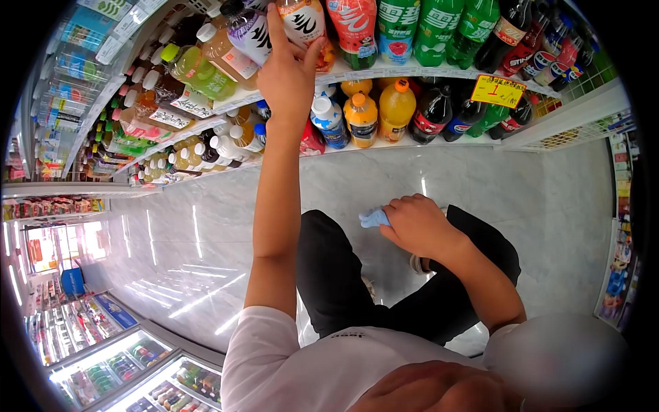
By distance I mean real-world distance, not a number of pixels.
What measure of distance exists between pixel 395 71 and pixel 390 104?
145 millimetres

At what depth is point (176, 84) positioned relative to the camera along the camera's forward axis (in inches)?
11.25

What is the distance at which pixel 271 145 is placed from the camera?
0.287 m

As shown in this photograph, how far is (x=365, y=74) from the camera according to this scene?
1.052ft

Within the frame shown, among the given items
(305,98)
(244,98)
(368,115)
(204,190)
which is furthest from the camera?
(204,190)

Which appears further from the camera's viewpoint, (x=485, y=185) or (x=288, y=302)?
(x=485, y=185)

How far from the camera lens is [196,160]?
0.675 m

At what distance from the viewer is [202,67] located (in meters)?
0.256

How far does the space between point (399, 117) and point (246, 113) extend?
0.474 m

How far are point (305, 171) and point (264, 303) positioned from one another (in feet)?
2.165

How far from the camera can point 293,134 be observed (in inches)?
10.88

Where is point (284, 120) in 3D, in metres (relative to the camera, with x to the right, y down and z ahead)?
(-0.054, -0.118, 0.265)

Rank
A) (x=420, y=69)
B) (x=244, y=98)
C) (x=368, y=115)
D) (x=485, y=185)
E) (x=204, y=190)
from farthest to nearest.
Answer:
(x=204, y=190)
(x=485, y=185)
(x=368, y=115)
(x=244, y=98)
(x=420, y=69)

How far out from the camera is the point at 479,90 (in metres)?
0.297

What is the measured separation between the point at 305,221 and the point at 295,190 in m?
0.233

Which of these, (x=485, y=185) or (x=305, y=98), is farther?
(x=485, y=185)

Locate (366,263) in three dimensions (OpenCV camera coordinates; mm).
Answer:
(174, 227, 834)

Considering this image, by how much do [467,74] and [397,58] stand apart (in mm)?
153

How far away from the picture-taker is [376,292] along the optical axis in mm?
808

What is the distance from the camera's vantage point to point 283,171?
297 mm

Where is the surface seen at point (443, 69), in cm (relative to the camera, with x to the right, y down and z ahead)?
(22.2, -25.8, 28.0)

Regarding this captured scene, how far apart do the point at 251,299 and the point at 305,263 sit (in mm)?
241

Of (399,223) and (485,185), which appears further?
(485,185)
